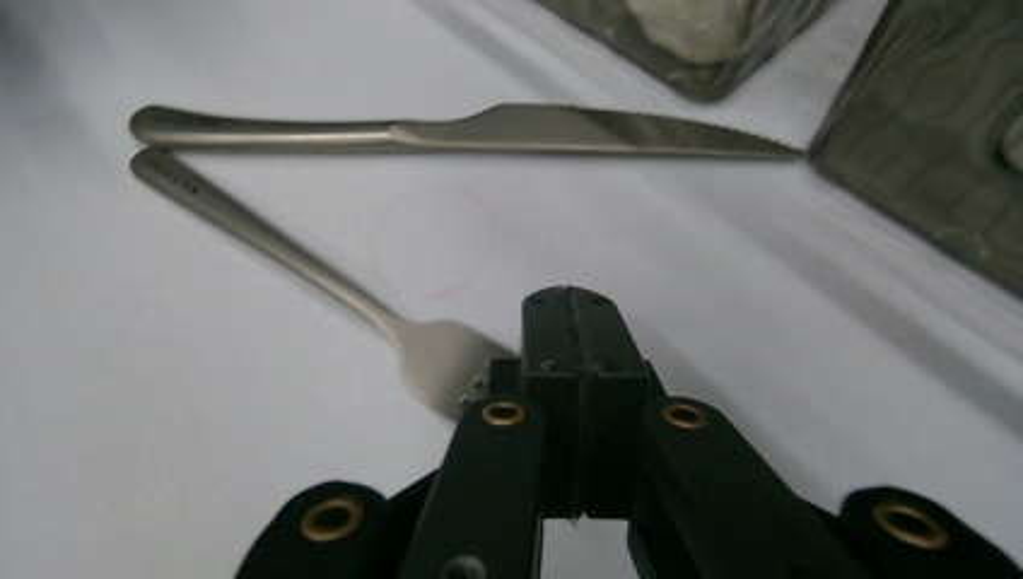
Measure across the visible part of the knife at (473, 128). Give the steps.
True size ≈ 21.8 cm
Edges: (131, 122), (749, 133)
Apparent size = sqrt((749 - 131)^2 + (133 - 122)^2) = 618 px
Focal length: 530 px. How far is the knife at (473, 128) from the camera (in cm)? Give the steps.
Distance = focal length * true size / apparent size = 530 * 21.8 / 618 = 18.7 cm
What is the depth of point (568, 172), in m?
0.164
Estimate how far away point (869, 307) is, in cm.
13.4
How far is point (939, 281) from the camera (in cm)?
13.4
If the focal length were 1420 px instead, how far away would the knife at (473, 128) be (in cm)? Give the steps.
Distance = focal length * true size / apparent size = 1420 * 21.8 / 618 = 50.1 cm
